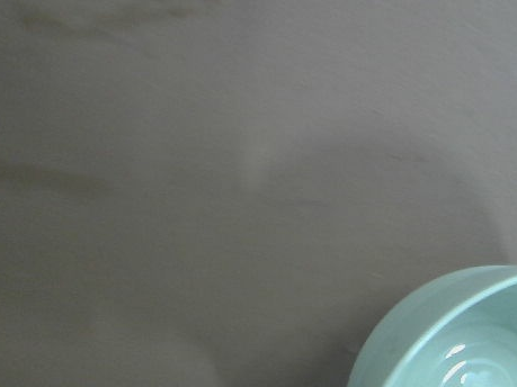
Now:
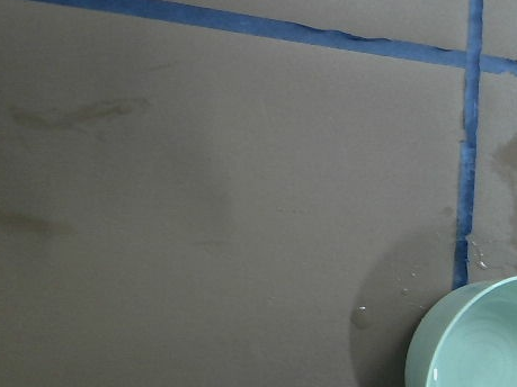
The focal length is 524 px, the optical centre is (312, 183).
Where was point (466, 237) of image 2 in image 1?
out of view
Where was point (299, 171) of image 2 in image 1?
[424, 103]
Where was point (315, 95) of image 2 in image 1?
out of view
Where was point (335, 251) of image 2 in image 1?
[466, 213]
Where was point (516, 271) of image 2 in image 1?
out of view
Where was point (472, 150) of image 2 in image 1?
out of view
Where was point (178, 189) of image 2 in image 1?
[261, 129]
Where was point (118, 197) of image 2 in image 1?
[179, 141]
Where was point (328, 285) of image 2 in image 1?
[455, 257]
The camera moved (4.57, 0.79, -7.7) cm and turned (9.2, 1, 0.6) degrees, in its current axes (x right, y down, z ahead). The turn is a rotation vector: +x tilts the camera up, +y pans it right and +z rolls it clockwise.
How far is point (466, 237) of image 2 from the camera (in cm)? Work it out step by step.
In image 1: out of view, so can't triangulate
Estimated depth ≈ 30.2 cm
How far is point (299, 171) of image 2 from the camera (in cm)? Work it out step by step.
In image 1: (424, 103)
Lens distortion: small
Corrected for the turn = (424, 103) rotated by (-9.2, -1, -0.6) degrees = (413, 187)
Parallax in x = 413 - 299 = 114 px
Pixels from centre = 413 - 312 = 101 px
Depth = (focal length * move right - pixels from centre * move ahead) / parallax = (524 * 4.57 - 101 * (-7.7)) / 114 = (2394.68 - (-777.7)) / 114 = 3172.38 / 114 = 27.8 cm
